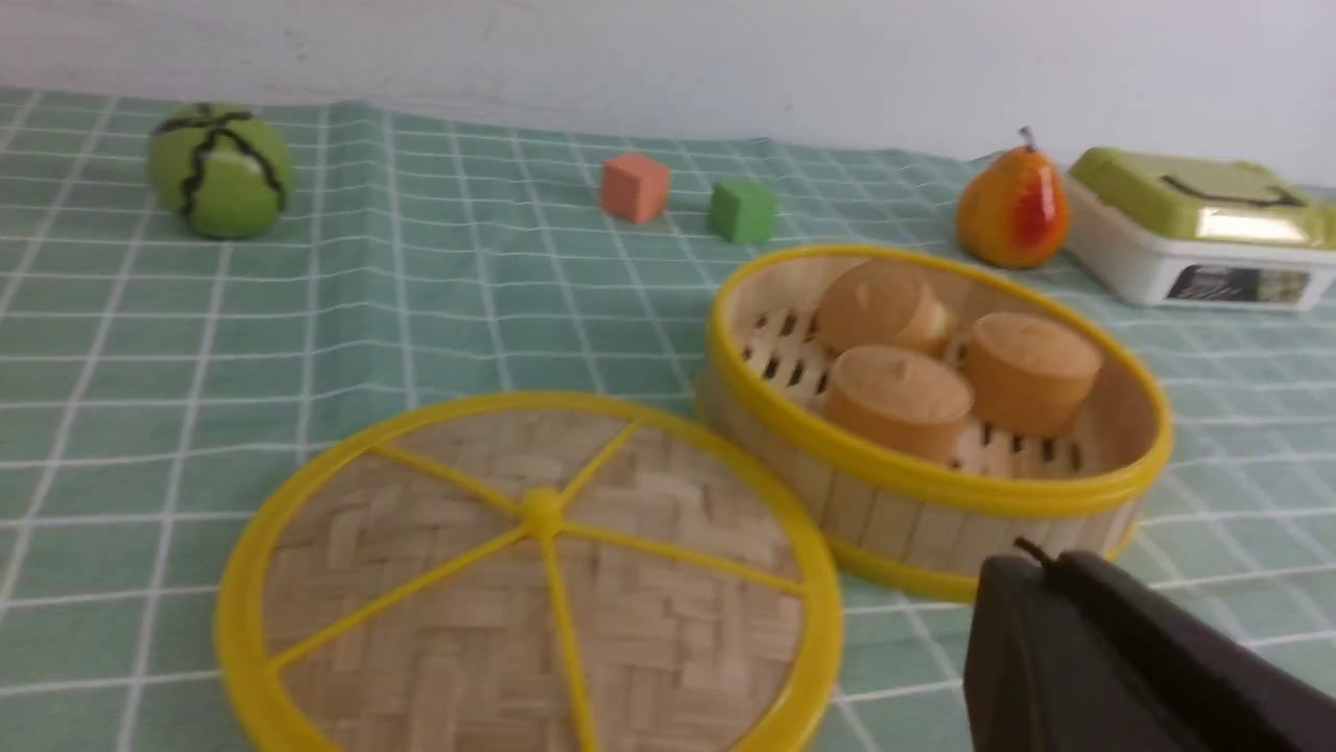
How broad is the basket at 915,518? No need to be exact. Reply in plain English.
About 20 cm across.
what is distance of the basket at 915,518 to the camera
No need to be exact. Reply in plain English.
Approximately 38 cm.
How far does the camera sit from the lid at 1198,200? No need to be exact. Reply in plain English.
I'd say 67 cm.
